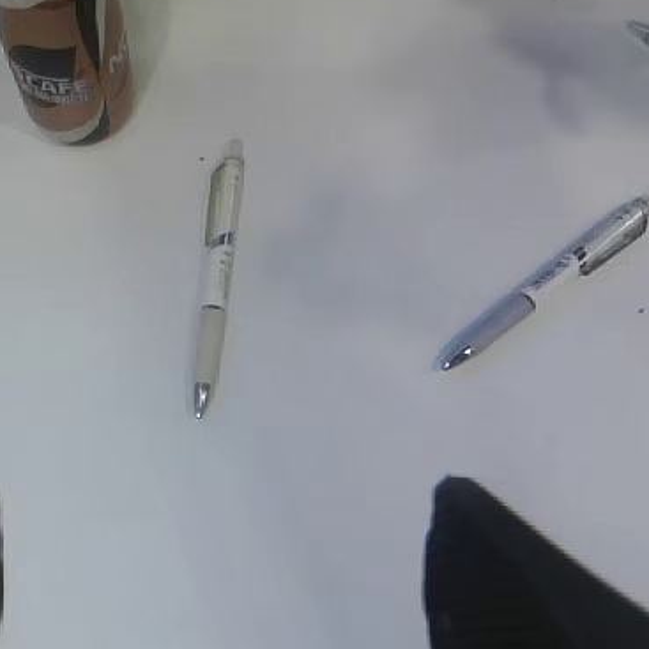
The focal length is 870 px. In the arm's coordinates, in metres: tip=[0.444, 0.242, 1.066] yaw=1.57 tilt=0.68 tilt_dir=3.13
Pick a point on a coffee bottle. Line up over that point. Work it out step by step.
Coffee bottle: at (61, 39)
Where the gripper would land: (197, 578)
Gap right in the picture: about -0.060 m
Gap up in the picture: about 0.219 m
Picture right, in the arm's axes = (cos(yaw), sin(yaw)) = (cos(1.57), sin(1.57)) = (0.001, 1.000)
Picture up, in the arm's axes = (-sin(yaw), cos(yaw)) = (-1.000, 0.001)
Move = gap right * picture right + gap up * picture up = -0.060 * (0.001, 1.000) + 0.219 * (-1.000, 0.001) = (-0.219, -0.060) m
Goal = tip + move = (0.444, 0.242) + (-0.219, -0.060) = (0.225, 0.182) m
Length of the move = sqrt((-0.219)^2 + (-0.060)^2) = 0.227 m
Lined up before moving (within 0.02 m)? 0.227 >= 0.02, so no
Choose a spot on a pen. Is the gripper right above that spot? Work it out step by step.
Pen: at (218, 266)
Where the gripper would land: (197, 578)
Gap right in the picture: about 0.010 m
Gap up in the picture: about 0.147 m
Picture right, in the arm's axes = (cos(yaw), sin(yaw)) = (cos(1.57), sin(1.57)) = (0.001, 1.000)
Picture up, in the arm's axes = (-sin(yaw), cos(yaw)) = (-1.000, 0.001)
Move = gap right * picture right + gap up * picture up = 0.010 * (0.001, 1.000) + 0.147 * (-1.000, 0.001) = (-0.147, 0.010) m
Goal = tip + move = (0.444, 0.242) + (-0.147, 0.010) = (0.297, 0.252) m
Length of the move = sqrt((-0.147)^2 + 0.010^2) = 0.147 m
Lined up (within 0.02 m)? 0.147 >= 0.02, so no
